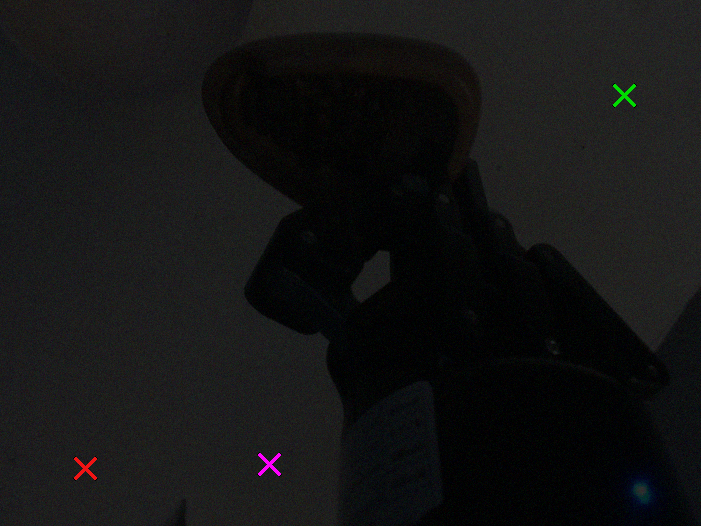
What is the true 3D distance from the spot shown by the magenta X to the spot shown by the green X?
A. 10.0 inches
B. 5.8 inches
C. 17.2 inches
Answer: C
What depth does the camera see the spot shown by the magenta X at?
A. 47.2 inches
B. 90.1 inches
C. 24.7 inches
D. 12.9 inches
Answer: C
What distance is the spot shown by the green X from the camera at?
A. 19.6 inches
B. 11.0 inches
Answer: A
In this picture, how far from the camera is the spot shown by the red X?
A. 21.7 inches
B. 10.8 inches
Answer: A
